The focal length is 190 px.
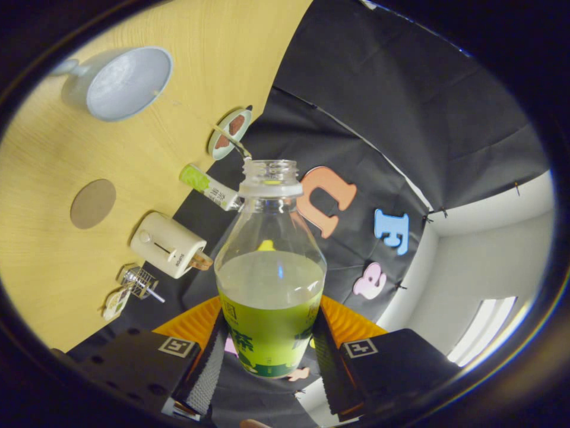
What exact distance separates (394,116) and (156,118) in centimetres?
94.4

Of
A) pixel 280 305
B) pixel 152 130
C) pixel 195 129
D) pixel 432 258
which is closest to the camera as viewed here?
pixel 280 305

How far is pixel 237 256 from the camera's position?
91 mm

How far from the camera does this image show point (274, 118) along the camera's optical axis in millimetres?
777

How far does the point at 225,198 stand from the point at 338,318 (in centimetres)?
44.3

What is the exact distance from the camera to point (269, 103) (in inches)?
30.02

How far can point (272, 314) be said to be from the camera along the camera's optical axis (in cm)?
8.3

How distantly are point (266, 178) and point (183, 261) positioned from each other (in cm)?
43.1

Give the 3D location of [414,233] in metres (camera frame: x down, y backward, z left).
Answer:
(0.149, -1.087, -0.898)

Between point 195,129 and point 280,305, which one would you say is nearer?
point 280,305

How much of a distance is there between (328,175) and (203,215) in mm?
581

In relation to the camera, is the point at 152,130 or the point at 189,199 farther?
the point at 189,199

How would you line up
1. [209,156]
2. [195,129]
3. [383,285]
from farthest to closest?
[383,285], [209,156], [195,129]

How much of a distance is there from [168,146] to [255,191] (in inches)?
17.43

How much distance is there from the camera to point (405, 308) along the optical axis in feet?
3.63

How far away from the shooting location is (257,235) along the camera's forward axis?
92 mm

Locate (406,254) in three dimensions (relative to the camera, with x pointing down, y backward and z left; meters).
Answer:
(0.297, -1.057, -0.813)

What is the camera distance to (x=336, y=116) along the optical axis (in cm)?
84.6

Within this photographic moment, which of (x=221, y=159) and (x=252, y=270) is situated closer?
(x=252, y=270)

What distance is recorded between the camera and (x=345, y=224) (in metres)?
0.90

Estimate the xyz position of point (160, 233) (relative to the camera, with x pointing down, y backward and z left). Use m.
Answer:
(0.057, -0.408, 0.314)

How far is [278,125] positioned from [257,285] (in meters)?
0.86

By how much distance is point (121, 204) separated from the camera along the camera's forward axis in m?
0.32
